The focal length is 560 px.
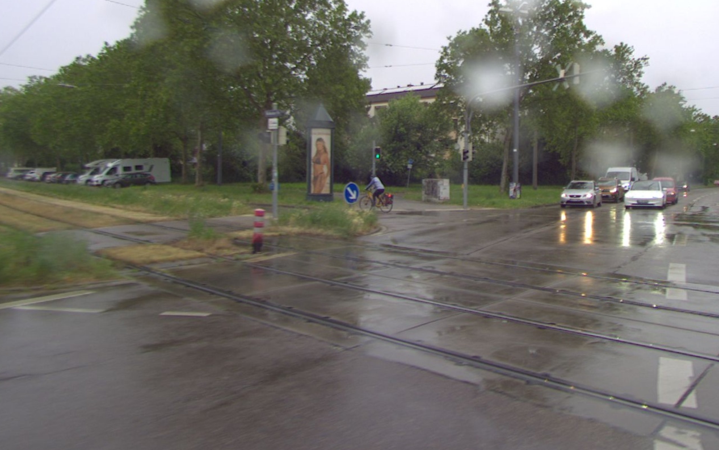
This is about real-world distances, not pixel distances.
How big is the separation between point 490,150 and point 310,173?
40.8 m

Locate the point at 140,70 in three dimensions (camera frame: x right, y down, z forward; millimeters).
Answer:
(-15870, -10946, 42449)

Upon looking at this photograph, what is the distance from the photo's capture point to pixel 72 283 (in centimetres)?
786

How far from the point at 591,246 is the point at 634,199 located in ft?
59.8

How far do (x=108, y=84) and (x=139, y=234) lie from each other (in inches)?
2231

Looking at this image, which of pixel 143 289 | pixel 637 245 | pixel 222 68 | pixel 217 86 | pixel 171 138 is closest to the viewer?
pixel 143 289

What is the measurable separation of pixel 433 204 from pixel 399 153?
2612 centimetres

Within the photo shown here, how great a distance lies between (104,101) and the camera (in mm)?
59349

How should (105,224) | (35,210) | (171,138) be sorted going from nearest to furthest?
1. (105,224)
2. (35,210)
3. (171,138)

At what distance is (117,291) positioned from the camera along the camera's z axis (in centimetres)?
744

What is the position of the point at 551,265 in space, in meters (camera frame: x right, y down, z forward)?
(3.20, 0.64, 9.12)

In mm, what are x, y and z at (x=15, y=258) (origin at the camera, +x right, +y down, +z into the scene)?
(-4661, 419, 8259)

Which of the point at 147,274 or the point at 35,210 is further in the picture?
the point at 35,210

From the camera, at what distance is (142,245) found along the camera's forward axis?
11.1 m

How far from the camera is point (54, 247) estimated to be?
8.10 metres

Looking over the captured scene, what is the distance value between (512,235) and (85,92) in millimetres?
58397

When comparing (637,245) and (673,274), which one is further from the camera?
(637,245)

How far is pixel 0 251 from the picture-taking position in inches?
300

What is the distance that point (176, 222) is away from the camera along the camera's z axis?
16.8 meters

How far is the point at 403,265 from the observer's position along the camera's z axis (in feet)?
30.4

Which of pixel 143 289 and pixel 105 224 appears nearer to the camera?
pixel 143 289

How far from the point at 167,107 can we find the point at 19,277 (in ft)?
103

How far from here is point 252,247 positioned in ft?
37.4
